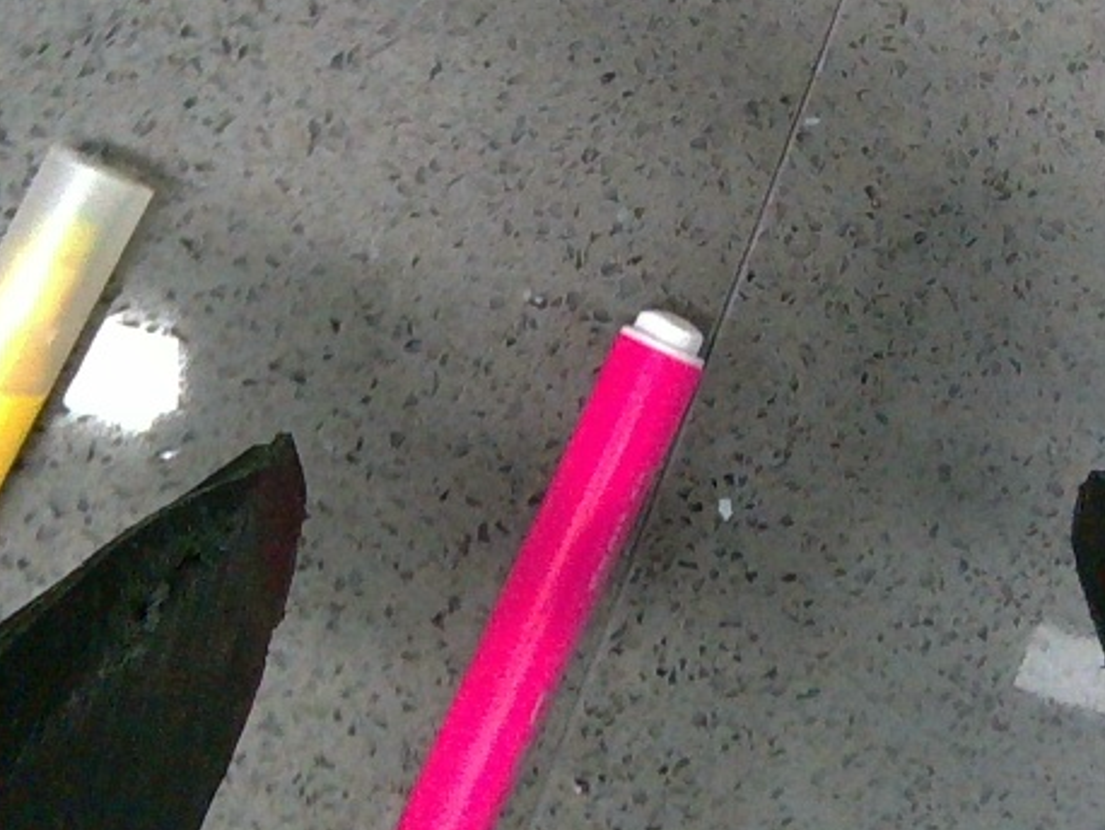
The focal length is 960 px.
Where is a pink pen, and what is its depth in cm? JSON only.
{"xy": [647, 382], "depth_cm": 15.4}
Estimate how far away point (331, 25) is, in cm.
15.1
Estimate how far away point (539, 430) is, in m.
0.161
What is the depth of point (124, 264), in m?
0.145
